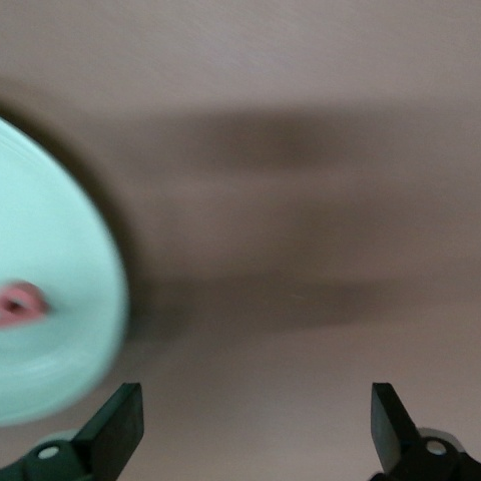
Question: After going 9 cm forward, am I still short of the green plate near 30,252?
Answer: No.

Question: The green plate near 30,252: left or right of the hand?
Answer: Left.

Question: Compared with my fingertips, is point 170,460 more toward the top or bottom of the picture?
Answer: Bottom.

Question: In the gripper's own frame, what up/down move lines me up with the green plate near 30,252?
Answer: 5.4 cm up.

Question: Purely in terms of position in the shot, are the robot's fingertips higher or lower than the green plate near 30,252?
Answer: Lower.

